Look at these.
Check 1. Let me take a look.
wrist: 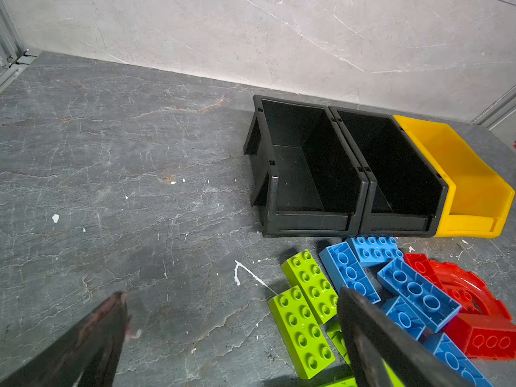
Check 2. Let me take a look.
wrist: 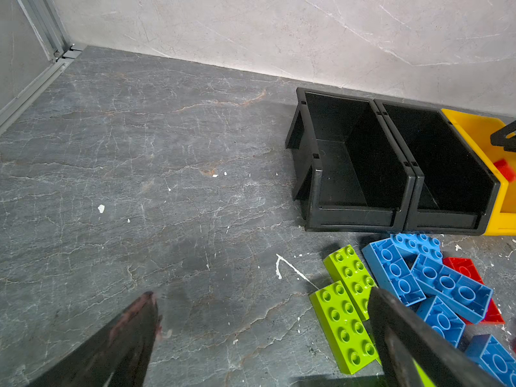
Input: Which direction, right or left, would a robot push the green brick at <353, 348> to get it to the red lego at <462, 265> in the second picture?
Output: right
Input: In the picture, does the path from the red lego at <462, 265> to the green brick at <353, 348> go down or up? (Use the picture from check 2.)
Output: down
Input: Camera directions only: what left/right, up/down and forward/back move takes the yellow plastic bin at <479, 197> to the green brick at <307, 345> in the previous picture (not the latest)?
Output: left: 31.1 cm, down: 11.4 cm, back: 14.0 cm
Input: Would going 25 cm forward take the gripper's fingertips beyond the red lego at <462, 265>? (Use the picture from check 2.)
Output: yes
